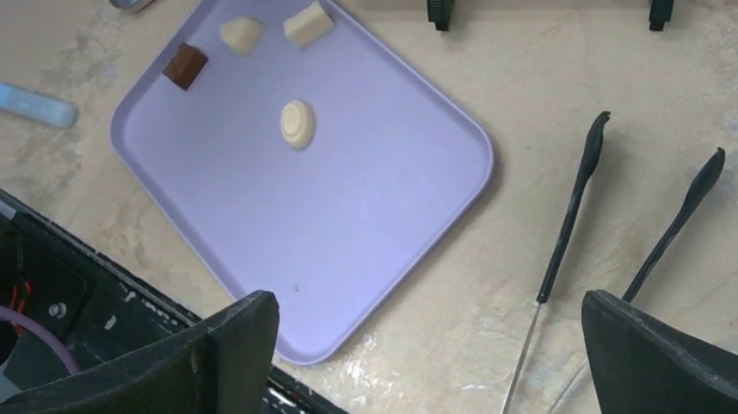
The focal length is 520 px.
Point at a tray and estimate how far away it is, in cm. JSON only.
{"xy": [311, 223], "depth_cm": 39.8}
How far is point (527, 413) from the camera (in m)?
0.34
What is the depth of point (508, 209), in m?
0.36
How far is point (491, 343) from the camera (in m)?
0.35
